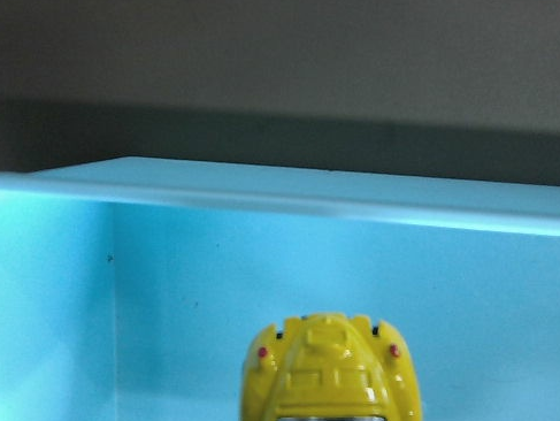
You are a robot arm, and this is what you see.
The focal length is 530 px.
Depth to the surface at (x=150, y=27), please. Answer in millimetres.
246 millimetres.
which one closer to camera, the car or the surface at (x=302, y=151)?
The car.
